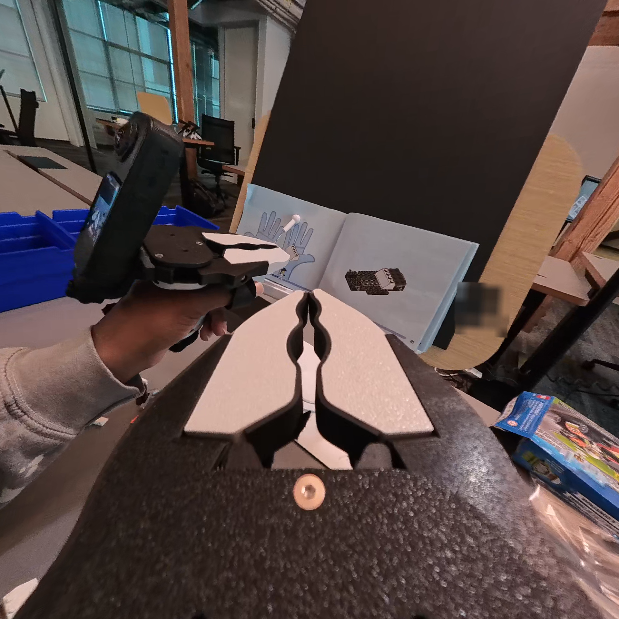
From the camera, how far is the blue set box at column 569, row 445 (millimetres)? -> Seen from the camera, the blue set box at column 569, row 445 lies at a depth of 347 millimetres.
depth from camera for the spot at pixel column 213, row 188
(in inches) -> Along the camera's viewing axis, the spot at pixel column 213, row 188 is 160.5 inches out.
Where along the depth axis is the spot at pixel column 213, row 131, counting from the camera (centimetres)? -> From the viewpoint of this photo, the spot at pixel column 213, row 131 is 375.6 centimetres away.
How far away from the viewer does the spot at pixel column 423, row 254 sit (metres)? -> Measured from the camera, the spot at pixel column 423, row 254 is 0.237 metres away.
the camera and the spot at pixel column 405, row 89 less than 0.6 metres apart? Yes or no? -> yes
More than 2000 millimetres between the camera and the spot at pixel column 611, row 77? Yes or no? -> yes
